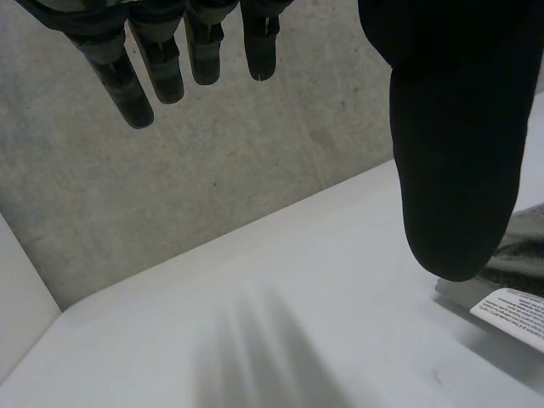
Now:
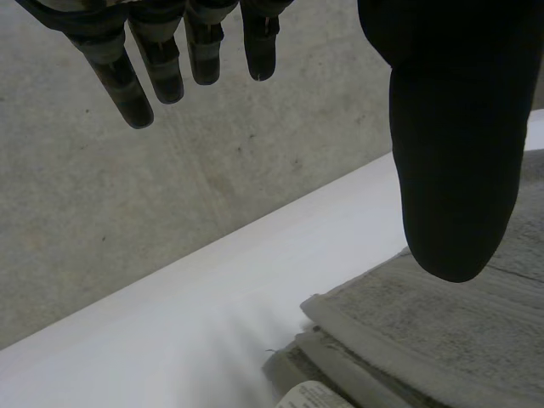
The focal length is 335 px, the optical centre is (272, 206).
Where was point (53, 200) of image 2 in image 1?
[173, 146]
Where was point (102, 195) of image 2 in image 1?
[215, 144]
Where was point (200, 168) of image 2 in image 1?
[304, 121]
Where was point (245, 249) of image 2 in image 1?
[352, 200]
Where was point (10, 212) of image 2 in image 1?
[139, 155]
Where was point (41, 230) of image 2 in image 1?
[163, 174]
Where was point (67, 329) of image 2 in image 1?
[187, 262]
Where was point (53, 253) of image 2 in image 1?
[173, 195]
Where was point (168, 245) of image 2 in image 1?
[271, 195]
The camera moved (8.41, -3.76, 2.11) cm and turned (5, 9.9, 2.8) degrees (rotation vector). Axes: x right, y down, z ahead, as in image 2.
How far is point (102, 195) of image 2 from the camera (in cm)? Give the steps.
Match in image 1: (215, 144)
Lens distortion: small
Without the rotation = (215, 144) rotated by (-5, -9.9, -2.8) degrees = (152, 176)
Parallax in x = 152 − 102 = 50 px
Pixels from centre = 152 − 272 = -120 px
Depth = (focal length × move right − pixels from centre × move ahead) / parallax = (335 × 8.41 − (-120) × 2.11) / 50 = (2817.35 − (-253.2)) / 50 = 3070.55 / 50 = 61.4 cm
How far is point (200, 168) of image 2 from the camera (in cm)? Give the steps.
Match in image 1: (304, 121)
Lens distortion: small
Without the rotation = (304, 121) rotated by (-5, -9.9, -2.8) degrees = (242, 152)
Parallax in x = 242 − 200 = 42 px
Pixels from centre = 242 − 272 = -30 px
Depth = (focal length × move right − pixels from centre × move ahead) / parallax = (335 × 8.41 − (-30) × 2.11) / 42 = (2817.35 − (-63.3)) / 42 = 2880.65 / 42 = 68.6 cm
